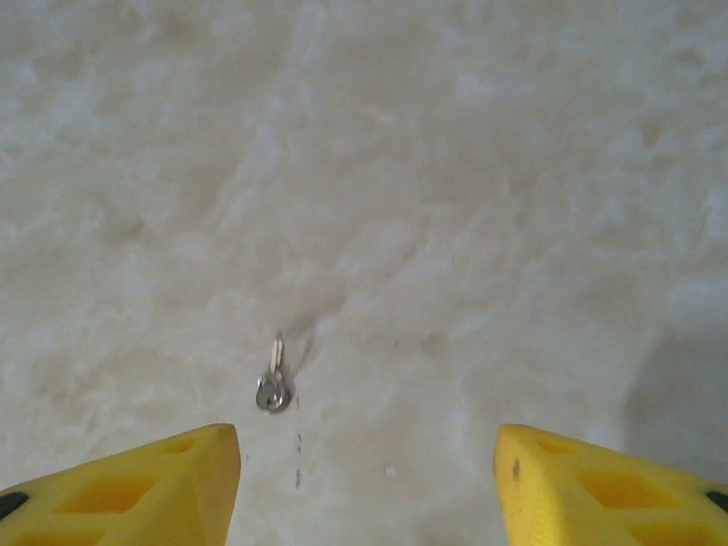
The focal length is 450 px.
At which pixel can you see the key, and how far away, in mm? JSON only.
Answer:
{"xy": [274, 383], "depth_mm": 209}

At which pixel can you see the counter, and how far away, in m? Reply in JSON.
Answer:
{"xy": [478, 171], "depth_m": 0.224}

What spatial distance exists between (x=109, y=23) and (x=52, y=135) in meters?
0.083

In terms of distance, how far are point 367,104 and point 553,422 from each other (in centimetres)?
18.2

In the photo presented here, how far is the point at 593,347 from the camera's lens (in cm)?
19.5

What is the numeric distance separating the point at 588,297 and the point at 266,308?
5.90 inches

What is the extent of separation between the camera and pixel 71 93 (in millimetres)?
270

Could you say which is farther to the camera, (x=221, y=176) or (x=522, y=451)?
(x=221, y=176)

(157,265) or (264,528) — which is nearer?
(264,528)

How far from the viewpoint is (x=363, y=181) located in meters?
0.230

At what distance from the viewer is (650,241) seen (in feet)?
0.668

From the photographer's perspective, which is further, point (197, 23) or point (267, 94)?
point (197, 23)

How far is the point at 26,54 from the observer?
0.283 meters

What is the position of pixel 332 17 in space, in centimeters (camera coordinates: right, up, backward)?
(-1.8, 15.2, -26.0)

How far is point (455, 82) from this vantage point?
239 millimetres

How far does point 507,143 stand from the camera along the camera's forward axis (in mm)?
225

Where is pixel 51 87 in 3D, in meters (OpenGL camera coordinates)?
(-0.193, 0.118, -0.273)

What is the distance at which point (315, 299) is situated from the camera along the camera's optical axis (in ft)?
0.711

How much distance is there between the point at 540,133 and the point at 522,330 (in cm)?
10.1
